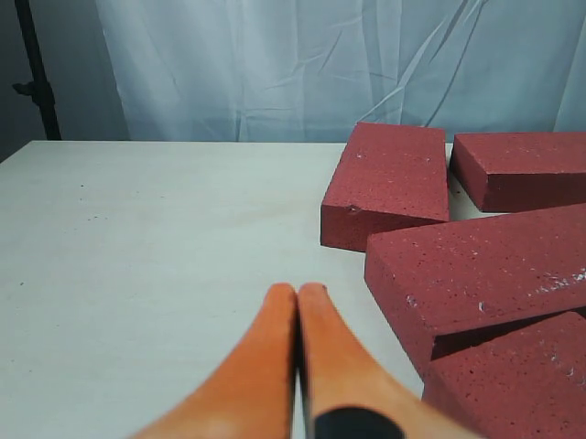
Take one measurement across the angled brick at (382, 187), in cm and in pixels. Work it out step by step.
Real size ≈ 12.2 cm
Edges: (328, 187), (447, 187)
Apparent size = 447 - 328 = 119 px
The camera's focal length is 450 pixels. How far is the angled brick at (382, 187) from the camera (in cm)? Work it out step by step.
Depth = focal length · real size / apparent size = 450 · 12.2 / 119 = 46.1 cm
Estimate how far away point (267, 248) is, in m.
0.458
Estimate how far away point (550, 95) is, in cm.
69.1
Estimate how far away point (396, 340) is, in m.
0.352
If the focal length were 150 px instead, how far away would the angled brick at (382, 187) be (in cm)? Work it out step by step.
Depth = focal length · real size / apparent size = 150 · 12.2 / 119 = 15.4 cm
